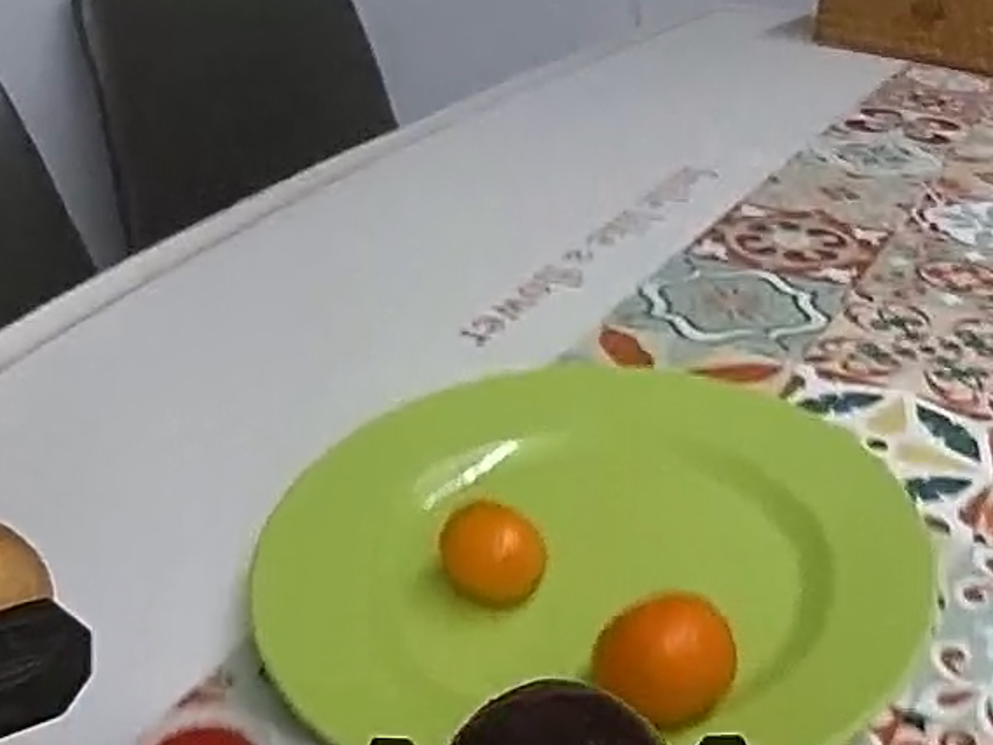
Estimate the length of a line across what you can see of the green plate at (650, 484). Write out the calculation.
Physical span ≈ 21.9 cm
Opposite edges: (259, 544), (936, 590)
Span in pixels = √((936 - 259)² + (590 - 544)²) = 679 px
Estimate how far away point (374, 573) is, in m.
0.35
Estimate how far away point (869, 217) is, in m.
0.62
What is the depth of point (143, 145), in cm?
103.1
